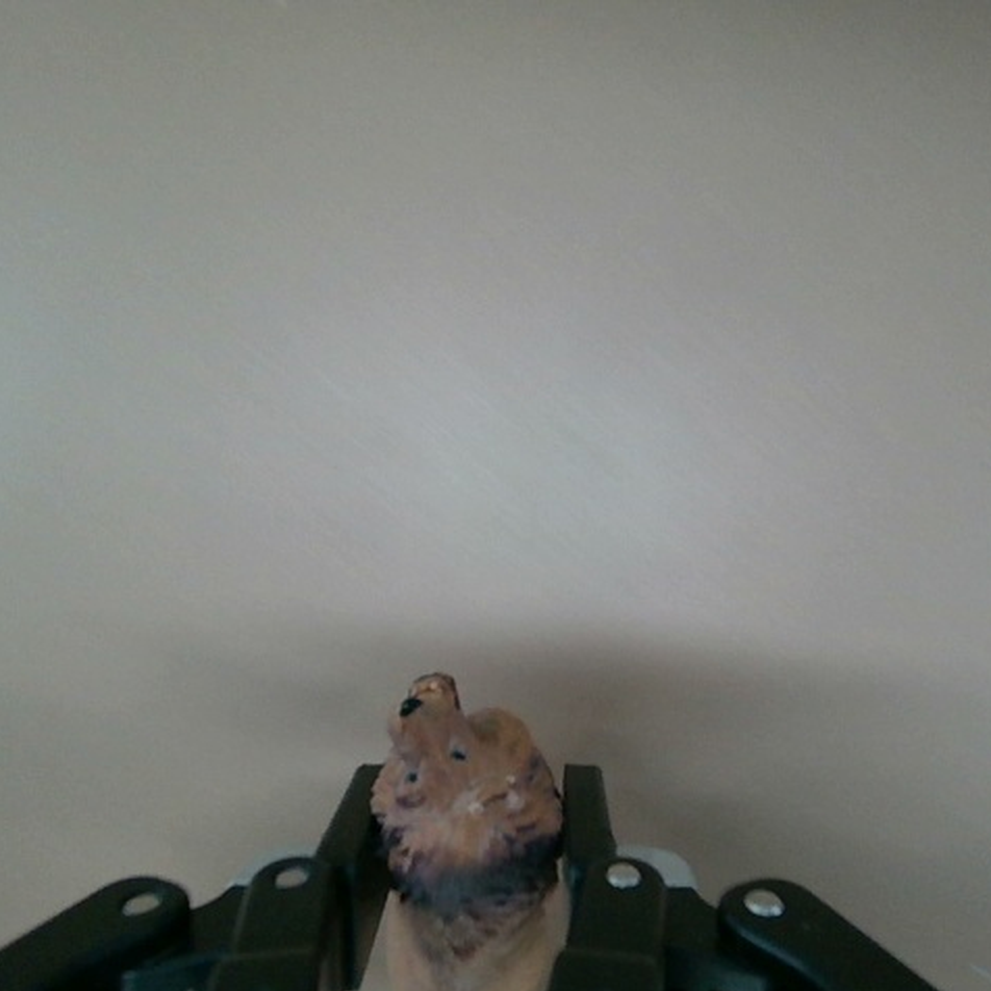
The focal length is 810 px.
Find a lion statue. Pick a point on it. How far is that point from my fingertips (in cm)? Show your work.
Where the fingertips would meet: at (476, 813), depth ≈ 16.4 cm
Lion statue: at (465, 800), depth ≈ 13.2 cm
Ahead = object depth - fingertip depth = 13.2 - 16.4 = -3.2 cm
Right of the fingertips ≈ 0.0 cm
Down from the fingertips ≈ -1.4 cm
Distance = √(ahead² + right² + down²) = √((-3.2)² + 0.0² + (-1.4)²) = 3.5 cm
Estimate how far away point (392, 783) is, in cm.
13.6
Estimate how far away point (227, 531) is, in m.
0.235
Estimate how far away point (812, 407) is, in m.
0.228
